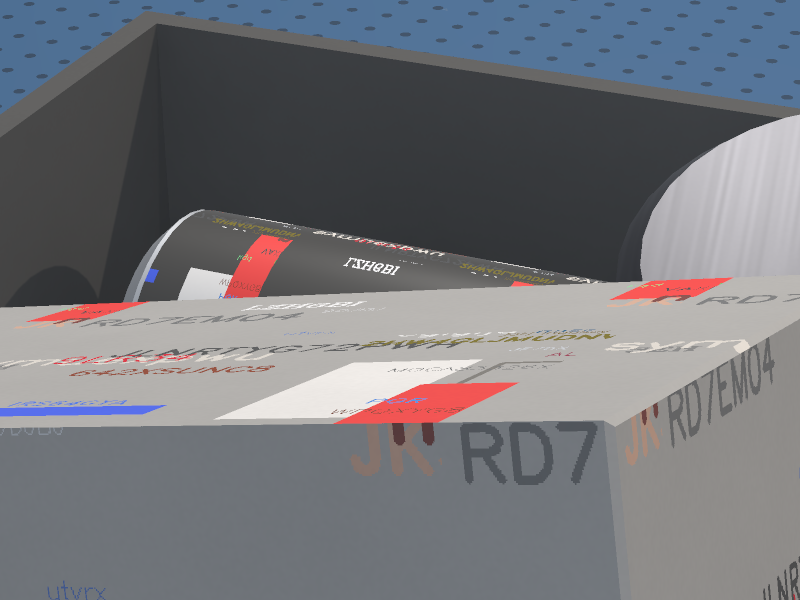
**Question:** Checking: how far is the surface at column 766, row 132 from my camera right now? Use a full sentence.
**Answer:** Seen from the camera, the surface at column 766, row 132 lies at a depth of 0.388 metres.

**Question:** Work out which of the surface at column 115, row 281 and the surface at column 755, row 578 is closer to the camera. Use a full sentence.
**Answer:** Of the surface at column 755, row 578 and the surface at column 115, row 281, the one nearer the lens is the surface at column 755, row 578.

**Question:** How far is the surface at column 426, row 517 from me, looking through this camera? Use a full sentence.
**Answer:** The range from the camera to the surface at column 426, row 517 is 0.233 metres.

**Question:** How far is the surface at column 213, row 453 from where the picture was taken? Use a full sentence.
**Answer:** The estimated depth of the surface at column 213, row 453 from the camera is 0.243 metres.

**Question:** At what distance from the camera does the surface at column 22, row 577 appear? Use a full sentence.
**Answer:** Looking through the camera, the surface at column 22, row 577 is about 0.257 metres away.

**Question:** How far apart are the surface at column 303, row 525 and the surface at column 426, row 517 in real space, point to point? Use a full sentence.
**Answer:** Going straight from the surface at column 303, row 525 to the surface at column 426, row 517 covers 0.014 metres.

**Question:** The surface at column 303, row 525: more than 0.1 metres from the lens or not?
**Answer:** yes

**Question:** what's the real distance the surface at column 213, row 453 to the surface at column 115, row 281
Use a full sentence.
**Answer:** The distance of the surface at column 213, row 453 from the surface at column 115, row 281 is about 0.249 metres.

